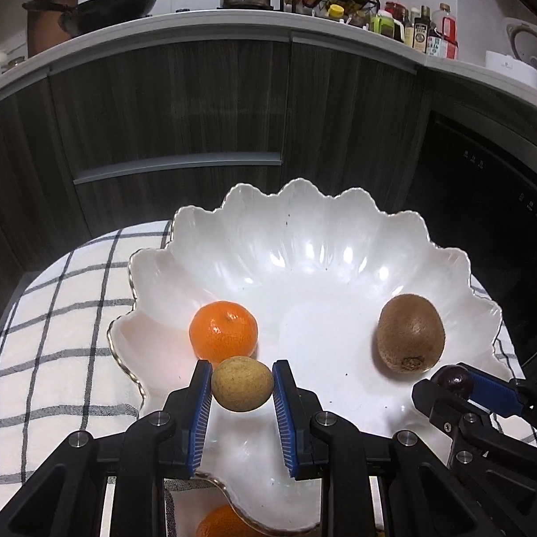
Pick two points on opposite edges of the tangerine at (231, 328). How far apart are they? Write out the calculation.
Physical span ≈ 4.6 cm
Edges: (190, 339), (256, 322)
Span in pixels = sqrt((256 - 190)^2 + (339 - 322)^2) = 68 px
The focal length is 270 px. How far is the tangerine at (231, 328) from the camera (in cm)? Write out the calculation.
Distance = focal length * physical span / span in pixels = 270 * 4.6 / 68 = 18.3 cm
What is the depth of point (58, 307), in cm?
23.7
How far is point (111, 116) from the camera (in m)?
0.51
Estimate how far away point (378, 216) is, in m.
0.24
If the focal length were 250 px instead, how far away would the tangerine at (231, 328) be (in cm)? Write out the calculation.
Distance = focal length * physical span / span in pixels = 250 * 4.6 / 68 = 16.9 cm
